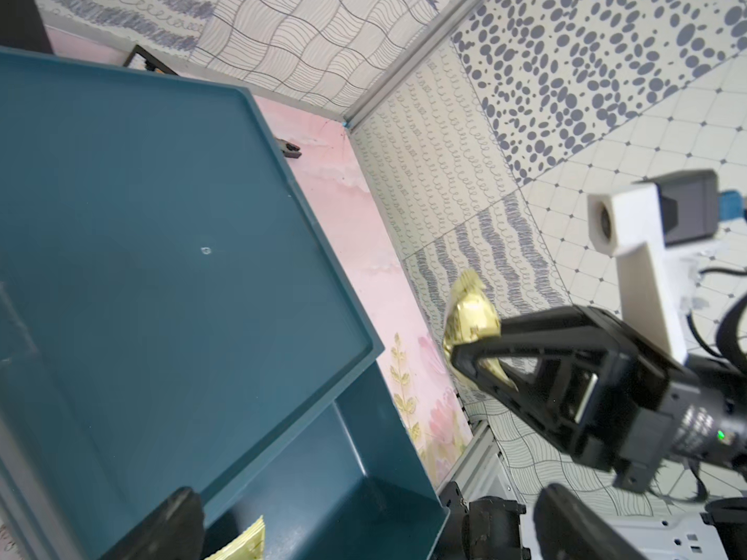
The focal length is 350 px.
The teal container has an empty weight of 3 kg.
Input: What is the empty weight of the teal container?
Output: The teal container weighs 3 kg when empty.
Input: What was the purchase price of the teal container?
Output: The photograph cannot show this.
Input: Could you work out how far sideways the hand has to go to line up with the gold packet at (x=470, y=316)?
Output: 56 millimetres to the right
Input: Is the box at (x=118, y=218) right of the gripper or left of it?
Output: left
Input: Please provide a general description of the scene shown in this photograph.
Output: A large teal container with a flat, rimmed top and an open compartment rests on a pink surface with a floral pattern. A black robotic gripper with a white attachment is visible on the right, and shiny gold packets can be seen at the gripper and in the compartment. Panels with various grey and blue patterns form the background.
Input: Should the gripper go up or down in the onboard camera view so it's aimed squarely at the box at (x=118, y=218)?
Output: up
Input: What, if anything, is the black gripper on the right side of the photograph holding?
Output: A shiny gold packet
